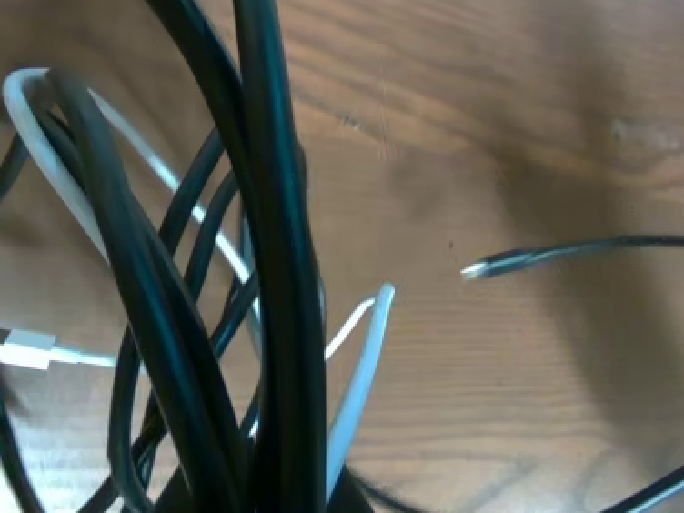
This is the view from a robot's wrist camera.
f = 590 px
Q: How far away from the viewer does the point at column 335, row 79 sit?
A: around 30.1 cm
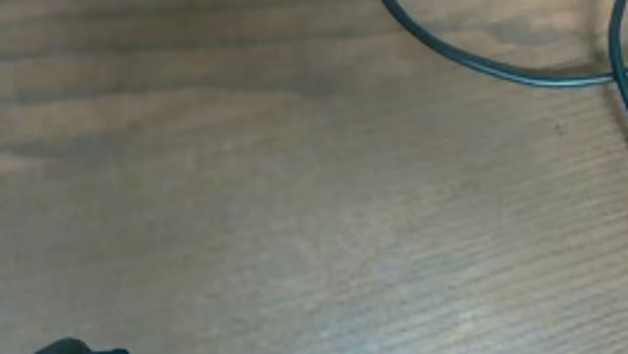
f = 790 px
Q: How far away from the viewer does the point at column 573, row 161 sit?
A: around 30.0 cm
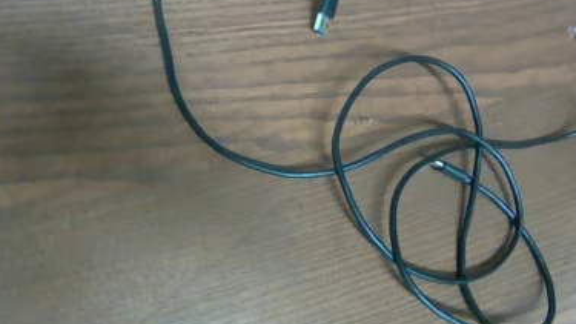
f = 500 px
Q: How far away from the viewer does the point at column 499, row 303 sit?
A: around 34.0 cm
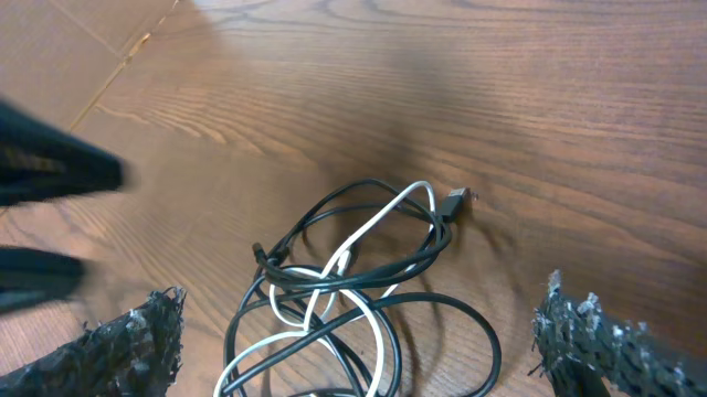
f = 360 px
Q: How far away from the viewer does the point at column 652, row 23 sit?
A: around 27.5 cm
